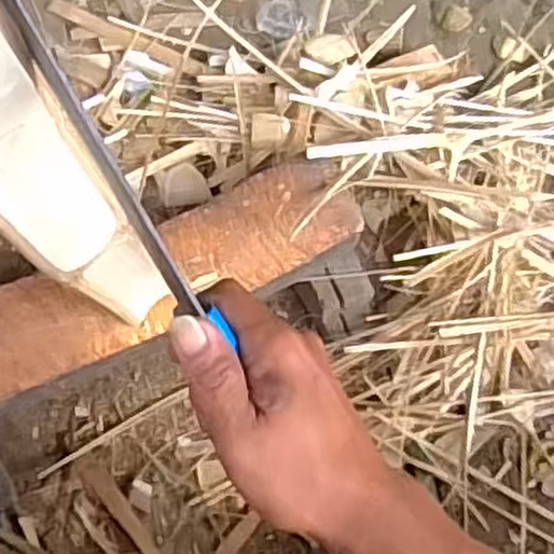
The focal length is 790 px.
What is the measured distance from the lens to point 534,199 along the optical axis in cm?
86.6

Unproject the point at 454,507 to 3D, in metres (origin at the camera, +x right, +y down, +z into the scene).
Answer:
(0.162, 0.209, 0.760)

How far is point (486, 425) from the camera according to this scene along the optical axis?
0.800 metres

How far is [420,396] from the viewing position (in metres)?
0.783

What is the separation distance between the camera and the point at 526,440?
80.7 centimetres

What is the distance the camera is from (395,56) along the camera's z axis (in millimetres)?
1007

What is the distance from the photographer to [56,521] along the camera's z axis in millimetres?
709

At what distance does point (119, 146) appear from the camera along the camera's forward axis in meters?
0.898

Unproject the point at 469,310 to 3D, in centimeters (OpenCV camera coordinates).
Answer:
(19.0, 3.1, 80.2)

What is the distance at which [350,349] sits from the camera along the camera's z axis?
76.1 cm

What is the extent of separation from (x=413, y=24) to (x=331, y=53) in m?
0.221

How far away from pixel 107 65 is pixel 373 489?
74.5cm

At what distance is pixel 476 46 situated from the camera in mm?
1048

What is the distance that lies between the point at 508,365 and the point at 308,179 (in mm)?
276

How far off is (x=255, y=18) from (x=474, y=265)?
45.3 cm

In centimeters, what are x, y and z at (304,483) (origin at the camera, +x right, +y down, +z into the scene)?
(1.1, 8.7, 34.7)
